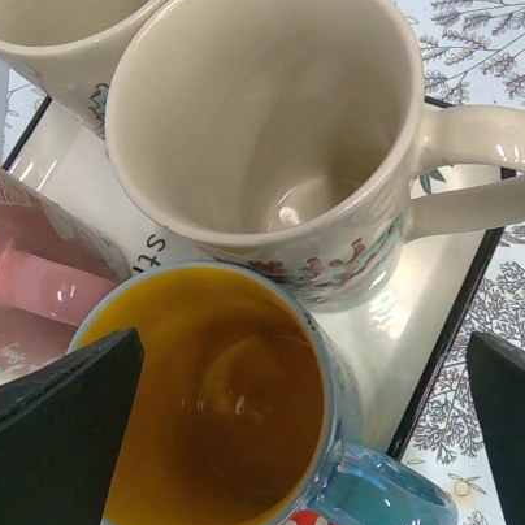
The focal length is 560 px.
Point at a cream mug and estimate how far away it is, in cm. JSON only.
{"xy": [273, 131], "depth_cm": 23.9}
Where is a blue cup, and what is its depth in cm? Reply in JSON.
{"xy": [178, 515], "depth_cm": 18.4}
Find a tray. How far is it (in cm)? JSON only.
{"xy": [396, 333], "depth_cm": 26.8}
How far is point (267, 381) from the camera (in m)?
0.27
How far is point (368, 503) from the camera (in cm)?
15.7
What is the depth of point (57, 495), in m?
0.10
